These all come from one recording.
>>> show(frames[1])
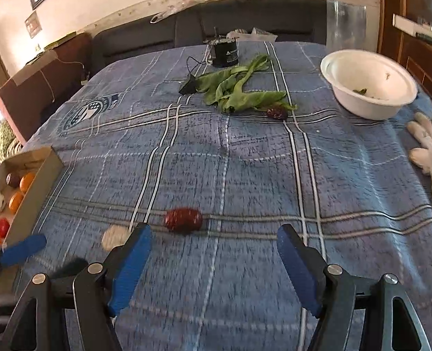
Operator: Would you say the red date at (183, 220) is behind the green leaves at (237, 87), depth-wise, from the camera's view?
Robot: No
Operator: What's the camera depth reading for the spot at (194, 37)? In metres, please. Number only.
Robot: 1.052
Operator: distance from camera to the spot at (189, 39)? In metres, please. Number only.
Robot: 1.063
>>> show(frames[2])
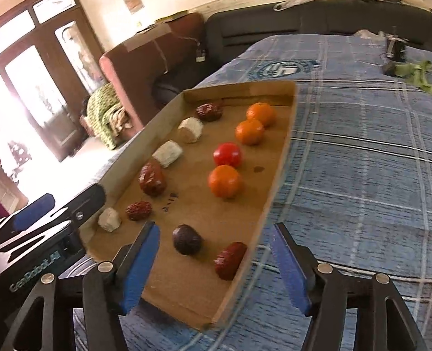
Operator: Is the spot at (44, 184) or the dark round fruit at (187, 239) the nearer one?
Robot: dark round fruit at (187, 239)
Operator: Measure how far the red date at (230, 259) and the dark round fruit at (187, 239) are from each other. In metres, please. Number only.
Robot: 0.041
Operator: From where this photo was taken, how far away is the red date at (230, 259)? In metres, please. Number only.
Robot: 0.148
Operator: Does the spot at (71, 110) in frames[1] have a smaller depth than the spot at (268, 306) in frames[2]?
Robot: No
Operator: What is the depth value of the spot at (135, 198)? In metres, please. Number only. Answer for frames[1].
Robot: 0.206
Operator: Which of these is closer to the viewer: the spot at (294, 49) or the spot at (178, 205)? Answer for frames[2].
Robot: spot at (178, 205)
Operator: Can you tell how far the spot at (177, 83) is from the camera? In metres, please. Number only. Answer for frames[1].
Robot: 0.370
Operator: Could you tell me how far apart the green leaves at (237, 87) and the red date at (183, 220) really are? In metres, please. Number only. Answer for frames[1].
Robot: 0.233
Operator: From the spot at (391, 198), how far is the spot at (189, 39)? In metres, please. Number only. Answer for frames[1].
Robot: 1.278
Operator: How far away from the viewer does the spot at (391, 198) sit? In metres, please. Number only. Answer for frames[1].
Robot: 0.150
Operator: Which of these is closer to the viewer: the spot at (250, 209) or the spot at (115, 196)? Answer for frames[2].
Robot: spot at (250, 209)
